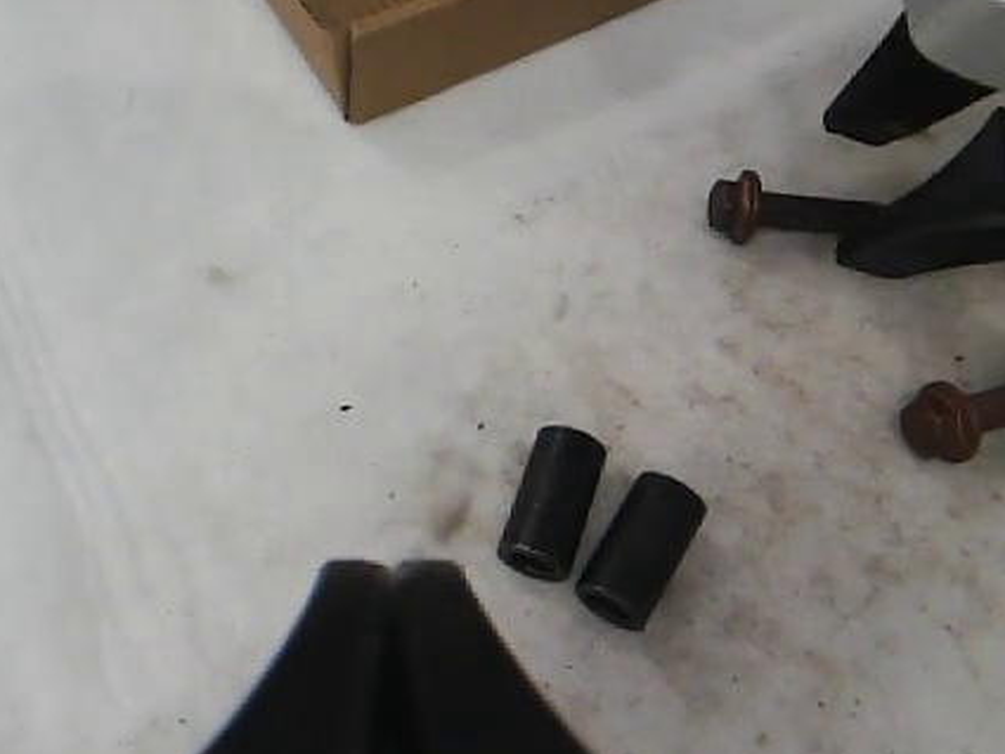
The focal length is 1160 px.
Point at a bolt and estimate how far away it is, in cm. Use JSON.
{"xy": [738, 206], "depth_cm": 31.6}
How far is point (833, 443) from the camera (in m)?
0.298
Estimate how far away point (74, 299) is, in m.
0.320
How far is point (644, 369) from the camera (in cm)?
30.8
